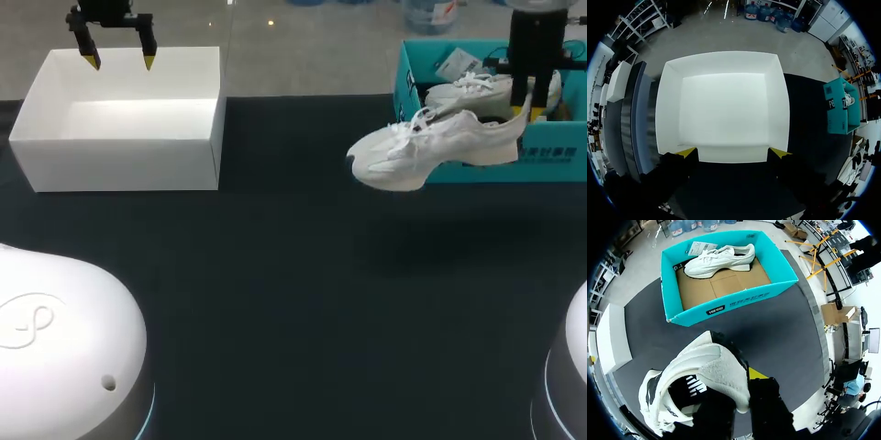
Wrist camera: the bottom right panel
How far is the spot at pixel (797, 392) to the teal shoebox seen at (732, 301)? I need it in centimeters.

Looks like 57.2 centimeters.

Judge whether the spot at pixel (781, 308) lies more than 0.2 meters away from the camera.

yes

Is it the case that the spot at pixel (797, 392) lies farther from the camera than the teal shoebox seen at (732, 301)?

yes

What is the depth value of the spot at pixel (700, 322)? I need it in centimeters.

36.7 centimeters, roughly.

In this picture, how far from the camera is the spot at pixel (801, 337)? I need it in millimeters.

The spot at pixel (801, 337) sits about 415 millimeters away.

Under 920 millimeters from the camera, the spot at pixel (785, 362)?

yes

